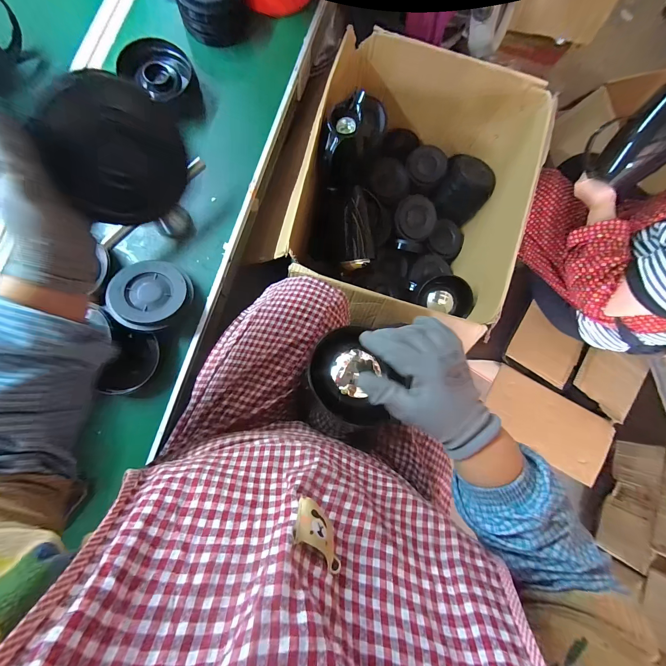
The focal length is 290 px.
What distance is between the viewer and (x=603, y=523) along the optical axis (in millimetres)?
1136

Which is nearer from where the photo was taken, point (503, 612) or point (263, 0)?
point (503, 612)

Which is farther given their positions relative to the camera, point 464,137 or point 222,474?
point 464,137

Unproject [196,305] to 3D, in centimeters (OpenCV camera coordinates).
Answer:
(-23.4, -4.7, 50.1)

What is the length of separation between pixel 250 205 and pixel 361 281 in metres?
0.361

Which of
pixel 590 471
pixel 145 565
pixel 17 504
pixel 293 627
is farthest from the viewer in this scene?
pixel 590 471

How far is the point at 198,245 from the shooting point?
519 mm

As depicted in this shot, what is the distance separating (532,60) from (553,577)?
2.168 meters

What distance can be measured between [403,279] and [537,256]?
0.431m

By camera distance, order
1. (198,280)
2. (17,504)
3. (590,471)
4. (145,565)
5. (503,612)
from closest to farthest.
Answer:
(145,565)
(503,612)
(17,504)
(198,280)
(590,471)

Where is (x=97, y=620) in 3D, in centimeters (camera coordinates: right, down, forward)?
(-11.8, 14.4, 14.6)

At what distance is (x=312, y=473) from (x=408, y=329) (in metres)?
0.178

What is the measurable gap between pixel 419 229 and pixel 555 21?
1.256 m

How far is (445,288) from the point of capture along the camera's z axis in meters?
0.722

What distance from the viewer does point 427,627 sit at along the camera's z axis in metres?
0.189

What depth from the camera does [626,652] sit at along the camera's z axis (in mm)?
221

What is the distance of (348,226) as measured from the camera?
759 millimetres

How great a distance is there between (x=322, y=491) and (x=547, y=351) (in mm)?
1007

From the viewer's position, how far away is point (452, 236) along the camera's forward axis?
905 mm

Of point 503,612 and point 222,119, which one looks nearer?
point 503,612

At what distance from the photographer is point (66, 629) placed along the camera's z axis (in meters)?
0.136

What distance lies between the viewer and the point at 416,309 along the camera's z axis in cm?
58.1

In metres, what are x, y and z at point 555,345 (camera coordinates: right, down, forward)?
(0.716, 0.041, 0.942)
